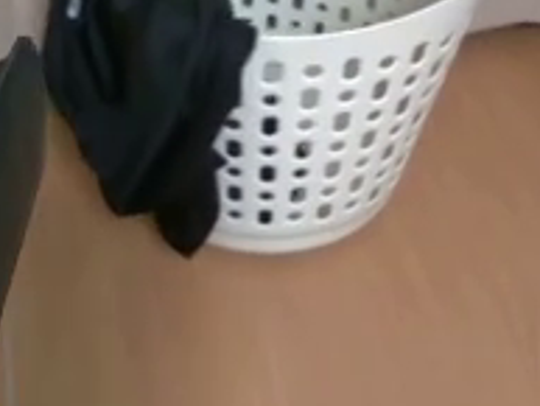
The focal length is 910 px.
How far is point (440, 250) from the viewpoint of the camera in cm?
105.8

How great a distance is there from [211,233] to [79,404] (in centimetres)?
20.6

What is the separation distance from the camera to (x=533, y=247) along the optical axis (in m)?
1.066

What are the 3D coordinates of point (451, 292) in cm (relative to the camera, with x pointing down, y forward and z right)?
(9.7, 101.8, 20.2)

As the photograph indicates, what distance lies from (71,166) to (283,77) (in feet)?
1.338

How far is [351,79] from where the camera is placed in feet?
2.680

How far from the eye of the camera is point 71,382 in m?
0.924

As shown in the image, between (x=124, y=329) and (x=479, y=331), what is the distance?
375 mm

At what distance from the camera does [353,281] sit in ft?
3.346

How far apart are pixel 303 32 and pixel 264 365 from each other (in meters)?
0.462

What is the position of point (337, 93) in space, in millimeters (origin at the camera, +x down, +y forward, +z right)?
(-100, 827, 62)

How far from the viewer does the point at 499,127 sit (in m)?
1.200

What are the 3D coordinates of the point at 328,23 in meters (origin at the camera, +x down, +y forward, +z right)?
(-0.233, 1.170, 0.077)

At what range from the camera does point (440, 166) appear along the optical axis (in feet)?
3.755

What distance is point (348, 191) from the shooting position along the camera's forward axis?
960 mm

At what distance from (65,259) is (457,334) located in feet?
1.419

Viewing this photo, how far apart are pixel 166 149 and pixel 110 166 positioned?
0.068 meters

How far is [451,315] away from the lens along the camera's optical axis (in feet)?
3.274
